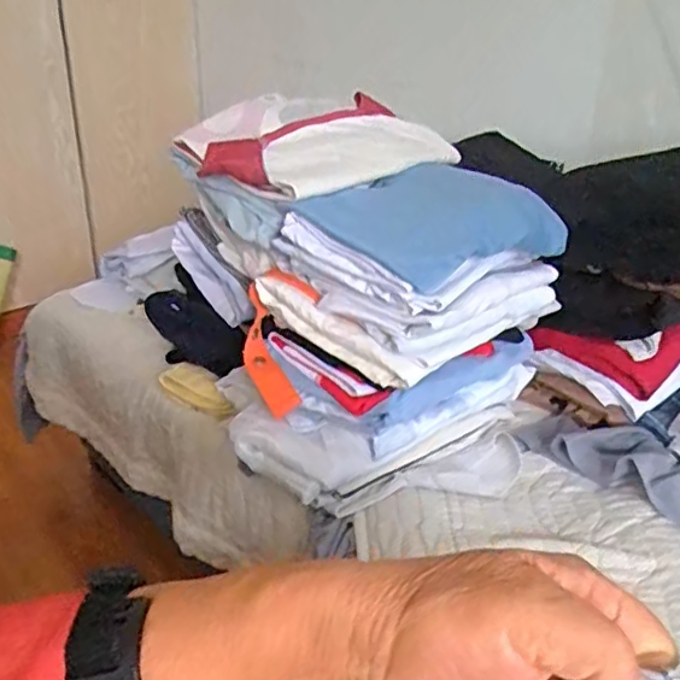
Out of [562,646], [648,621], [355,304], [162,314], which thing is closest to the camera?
[562,646]

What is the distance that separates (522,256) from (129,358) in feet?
1.936

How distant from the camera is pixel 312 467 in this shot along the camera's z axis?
673 mm

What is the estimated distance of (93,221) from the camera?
2.222 m

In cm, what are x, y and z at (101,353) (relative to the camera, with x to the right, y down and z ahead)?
(-35.9, 2.1, 103.5)

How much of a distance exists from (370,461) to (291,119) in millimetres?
411

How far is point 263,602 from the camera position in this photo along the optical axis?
0.809 feet

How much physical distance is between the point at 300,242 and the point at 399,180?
0.147 meters

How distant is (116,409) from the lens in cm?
101.6

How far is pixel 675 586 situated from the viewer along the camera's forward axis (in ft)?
1.965

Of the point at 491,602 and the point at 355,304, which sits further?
the point at 355,304

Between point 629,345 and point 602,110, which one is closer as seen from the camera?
point 629,345

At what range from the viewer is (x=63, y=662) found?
0.804 feet

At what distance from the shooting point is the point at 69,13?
1.608 m

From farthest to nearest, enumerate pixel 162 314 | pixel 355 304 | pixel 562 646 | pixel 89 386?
pixel 89 386
pixel 162 314
pixel 355 304
pixel 562 646

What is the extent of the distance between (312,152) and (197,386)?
0.337 m

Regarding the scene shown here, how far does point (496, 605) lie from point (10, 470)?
1.531m

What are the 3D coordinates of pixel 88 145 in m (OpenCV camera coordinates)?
(-0.720, -0.558, 1.969)

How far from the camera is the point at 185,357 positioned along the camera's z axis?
97.3 cm

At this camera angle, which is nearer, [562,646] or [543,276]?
[562,646]

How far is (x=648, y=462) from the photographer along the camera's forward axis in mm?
705

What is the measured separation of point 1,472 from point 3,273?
1.724 ft

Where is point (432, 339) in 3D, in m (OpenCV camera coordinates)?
(0.085, -0.001, 0.633)
